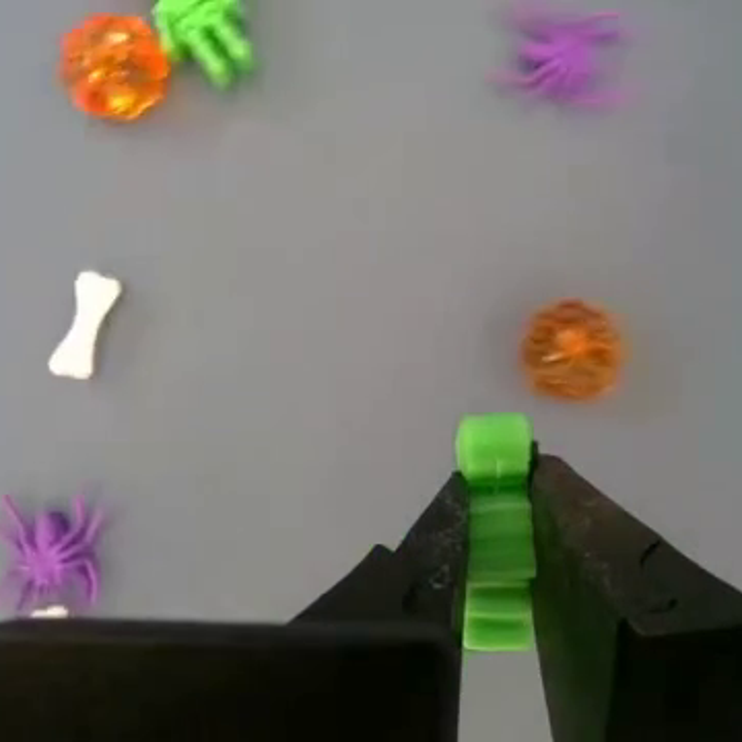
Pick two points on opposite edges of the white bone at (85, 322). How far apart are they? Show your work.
Real size: about 2.5 cm
Endpoints: (68, 377), (101, 275)
Size in the image = sqrt((101 - 68)^2 + (377 - 275)^2) = 107 px
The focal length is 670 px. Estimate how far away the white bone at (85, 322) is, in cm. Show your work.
Depth = focal length * real size / size in the image = 670 * 2.5 / 107 = 15.7 cm
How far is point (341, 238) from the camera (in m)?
0.161
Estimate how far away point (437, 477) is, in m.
0.160
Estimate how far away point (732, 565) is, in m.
0.160
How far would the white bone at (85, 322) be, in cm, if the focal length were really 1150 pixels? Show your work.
Depth = focal length * real size / size in the image = 1150 * 2.5 / 107 = 26.9 cm
